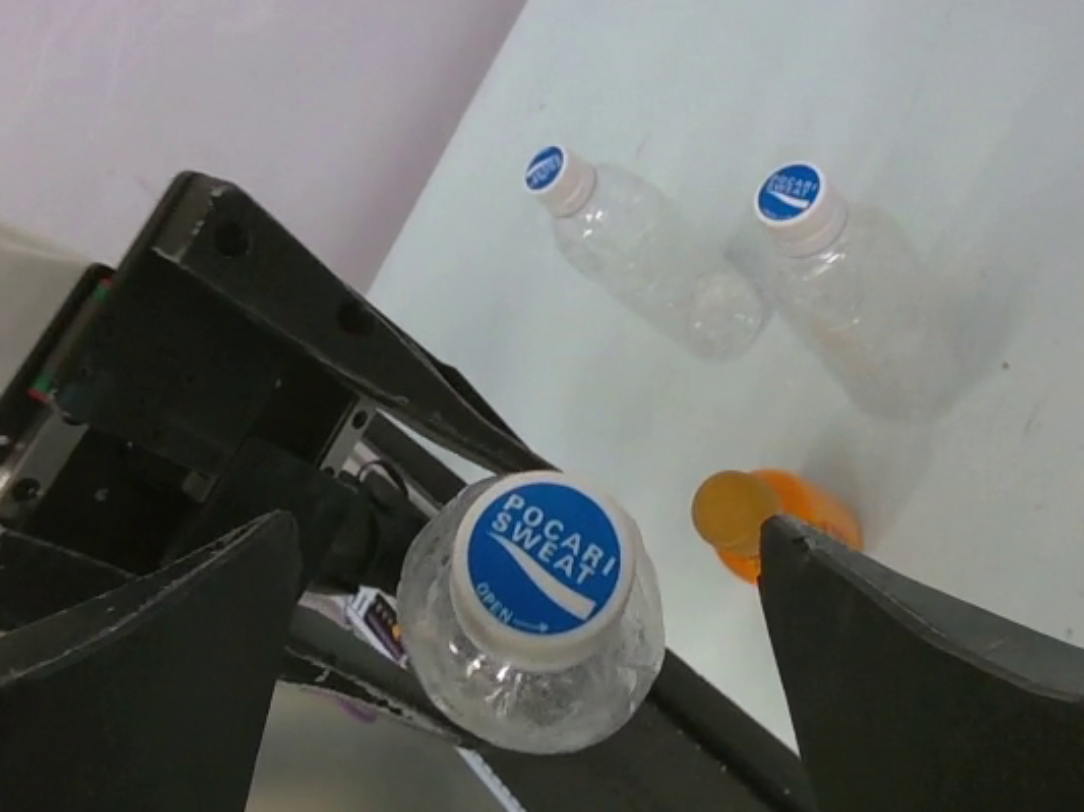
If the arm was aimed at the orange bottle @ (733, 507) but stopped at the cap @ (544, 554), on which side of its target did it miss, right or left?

Left

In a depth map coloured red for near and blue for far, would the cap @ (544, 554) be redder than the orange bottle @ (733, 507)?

Yes

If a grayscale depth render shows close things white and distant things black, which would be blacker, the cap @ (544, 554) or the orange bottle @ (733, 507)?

The orange bottle

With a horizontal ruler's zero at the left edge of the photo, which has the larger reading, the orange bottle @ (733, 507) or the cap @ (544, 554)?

The orange bottle

